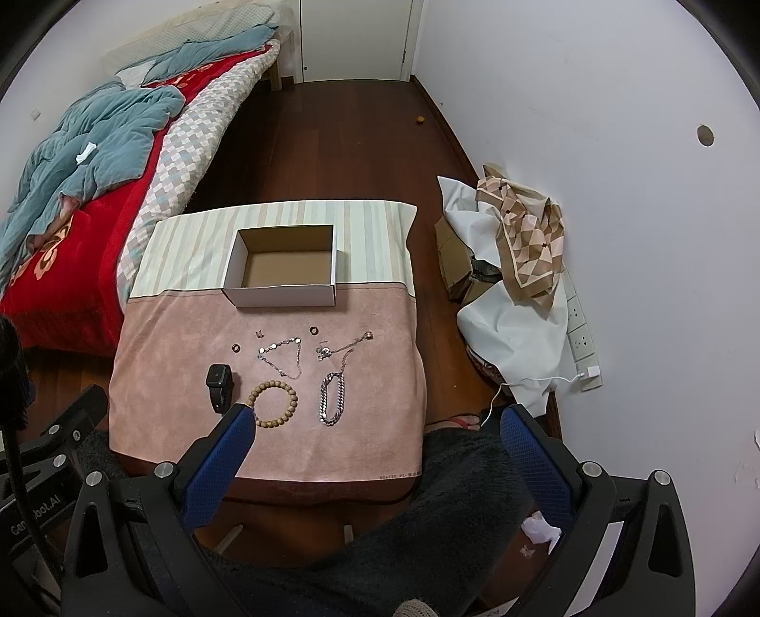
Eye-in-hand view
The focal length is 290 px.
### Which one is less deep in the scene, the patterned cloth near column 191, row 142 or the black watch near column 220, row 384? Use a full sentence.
Between the patterned cloth near column 191, row 142 and the black watch near column 220, row 384, the one more in the foreground is the black watch.

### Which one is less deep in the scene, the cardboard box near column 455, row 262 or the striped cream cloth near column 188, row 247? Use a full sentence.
Between the cardboard box near column 455, row 262 and the striped cream cloth near column 188, row 247, the one more in the foreground is the striped cream cloth.

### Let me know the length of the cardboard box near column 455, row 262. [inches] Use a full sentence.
The physical length of the cardboard box near column 455, row 262 comes to roughly 9.9 in.

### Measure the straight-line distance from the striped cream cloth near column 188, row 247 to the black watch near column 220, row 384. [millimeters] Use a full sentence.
The vector from the striped cream cloth near column 188, row 247 to the black watch near column 220, row 384 has a length of 332 mm.

